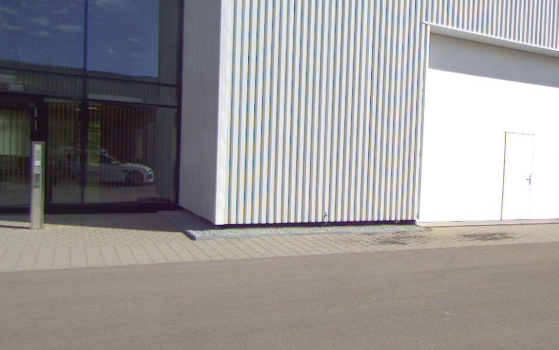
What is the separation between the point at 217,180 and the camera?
31.4ft

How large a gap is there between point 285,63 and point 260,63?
505 mm

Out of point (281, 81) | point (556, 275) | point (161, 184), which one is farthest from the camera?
point (161, 184)

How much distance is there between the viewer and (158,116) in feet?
51.9

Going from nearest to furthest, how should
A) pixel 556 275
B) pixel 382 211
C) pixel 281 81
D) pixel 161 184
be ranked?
pixel 556 275, pixel 281 81, pixel 382 211, pixel 161 184

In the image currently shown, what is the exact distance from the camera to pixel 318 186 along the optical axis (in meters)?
10.3

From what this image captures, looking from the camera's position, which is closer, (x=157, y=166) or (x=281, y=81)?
(x=281, y=81)

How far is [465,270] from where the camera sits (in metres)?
7.12

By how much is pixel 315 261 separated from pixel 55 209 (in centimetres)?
744

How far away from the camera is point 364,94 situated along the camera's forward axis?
10588 millimetres

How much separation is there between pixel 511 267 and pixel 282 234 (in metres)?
4.01

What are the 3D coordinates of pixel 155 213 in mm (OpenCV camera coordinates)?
(-2797, 844, 12177)

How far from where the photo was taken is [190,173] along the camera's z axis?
11497 mm

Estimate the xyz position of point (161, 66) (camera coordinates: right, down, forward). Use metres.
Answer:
(-3.43, -3.06, 15.58)

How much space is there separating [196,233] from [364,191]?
370 centimetres

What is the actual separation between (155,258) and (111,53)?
6.71 metres

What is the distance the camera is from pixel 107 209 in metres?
12.6

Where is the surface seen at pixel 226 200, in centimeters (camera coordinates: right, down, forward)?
(-95, 46, 967)

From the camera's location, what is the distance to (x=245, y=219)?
32.1 ft

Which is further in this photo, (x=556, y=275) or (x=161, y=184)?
(x=161, y=184)

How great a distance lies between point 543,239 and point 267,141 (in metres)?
5.84

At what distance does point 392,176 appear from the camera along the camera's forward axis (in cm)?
1096

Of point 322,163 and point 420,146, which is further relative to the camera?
point 420,146
